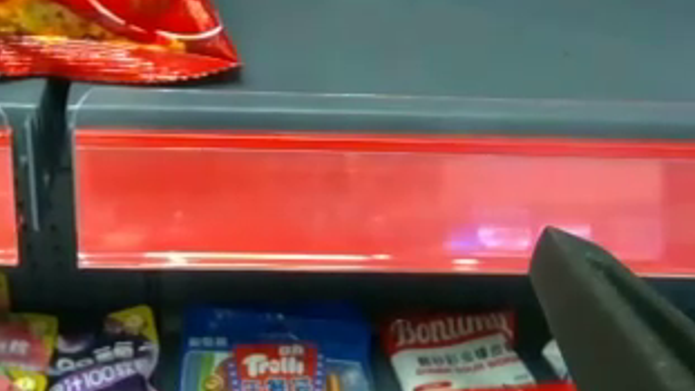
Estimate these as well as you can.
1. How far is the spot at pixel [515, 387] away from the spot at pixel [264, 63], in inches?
The straight-line distance between the spot at pixel [515, 387] and the spot at pixel [264, 63] is 19.1 inches.
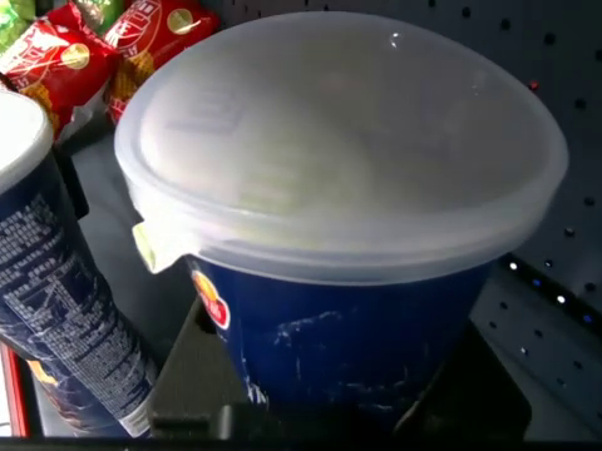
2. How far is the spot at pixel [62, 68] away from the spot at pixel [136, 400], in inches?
The straight-line distance between the spot at pixel [62, 68] and the spot at pixel [136, 400] is 15.1 inches.
